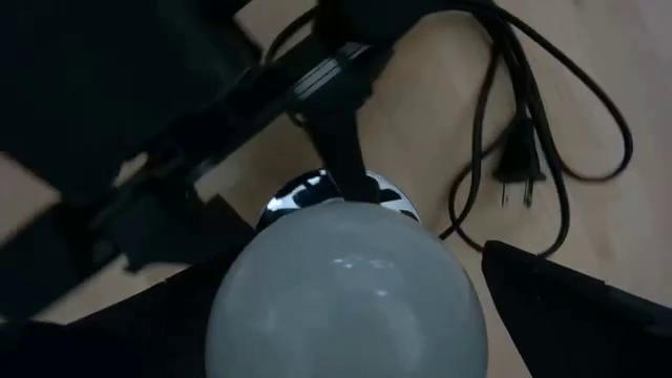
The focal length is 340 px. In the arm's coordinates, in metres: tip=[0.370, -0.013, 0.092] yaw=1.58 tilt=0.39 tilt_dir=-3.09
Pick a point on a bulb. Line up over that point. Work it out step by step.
Bulb: pixel (347, 294)
Spot straight below the gripper: (371, 248)
Offset right in the image ≈ -0.009 m
Offset up in the image ≈ -0.003 m
Image right, in the arm's axes = (cos(yaw), sin(yaw)) = (cos(1.58), sin(1.58)) = (-0.009, 1.000)
Image up, in the arm's axes = (-sin(yaw), cos(yaw)) = (-1.000, -0.009)
Move = offset right × image right + offset up × image up = -0.009 × (-0.009, 1.000) + (-0.003) × (-1.000, -0.009) = (0.003, -0.009) m
Goal = tip + move = (0.370, -0.013) + (0.003, -0.009) = (0.373, -0.022) m
Length of the move = √(0.003² + (-0.009)²) = 0.009 m
Lined up already (within 0.02 m)? 0.009 < 0.02, so yes
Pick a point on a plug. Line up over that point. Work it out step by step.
Plug: pixel (525, 179)
Spot straight below the gripper: (371, 248)
Offset right in the image ≈ 0.097 m
Offset up in the image ≈ 0.028 m
Image right, in the arm's axes = (cos(yaw), sin(yaw)) = (cos(1.58), sin(1.58)) = (-0.009, 1.000)
Image up, in the arm's axes = (-sin(yaw), cos(yaw)) = (-1.000, -0.009)
Move = offset right × image right + offset up × image up = 0.097 × (-0.009, 1.000) + 0.028 × (-1.000, -0.009) = (-0.029, 0.097) m
Goal = tip + move = (0.370, -0.013) + (-0.029, 0.097) = (0.341, 0.084) m
Length of the move = √((-0.029)² + 0.097²) = 0.101 m
Lined up already (within 0.02 m)? 0.101 ≥ 0.02, so no
